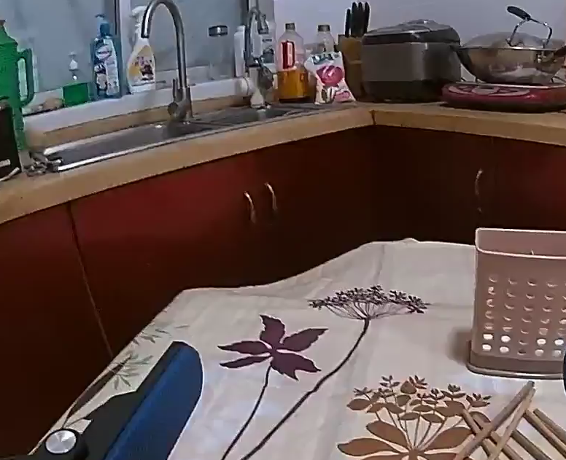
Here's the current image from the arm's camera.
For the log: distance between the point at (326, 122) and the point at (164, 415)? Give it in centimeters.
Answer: Close to 100.6 centimeters.
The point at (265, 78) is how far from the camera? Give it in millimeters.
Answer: 1426 millimeters or so.
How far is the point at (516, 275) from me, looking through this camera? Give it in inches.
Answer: Around 14.7 inches.
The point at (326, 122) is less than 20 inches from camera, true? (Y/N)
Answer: N
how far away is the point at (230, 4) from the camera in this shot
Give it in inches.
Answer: Approximately 63.3 inches.
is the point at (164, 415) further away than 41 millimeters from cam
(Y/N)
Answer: Y
